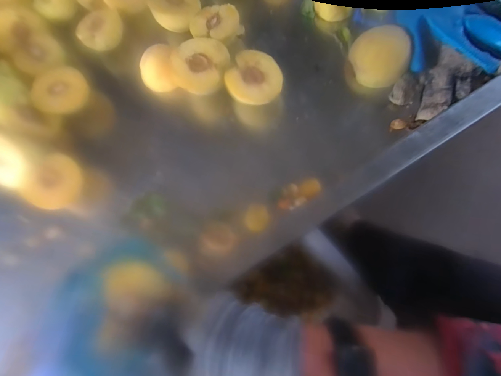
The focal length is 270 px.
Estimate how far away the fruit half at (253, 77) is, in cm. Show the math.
Edge pixels: (223, 78), (283, 78)
True size: about 7.6 cm
Apparent size = 283 - 223 = 60 px
Distance from the camera = focal length * true size / apparent size = 270 * 7.6 / 60 = 34.2 cm
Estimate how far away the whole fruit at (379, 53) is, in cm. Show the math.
Edge pixels: (379, 25), (379, 88)
True size: about 7.8 cm
Apparent size = 88 - 25 = 63 px
Distance from the camera = focal length * true size / apparent size = 270 * 7.8 / 63 = 33.4 cm
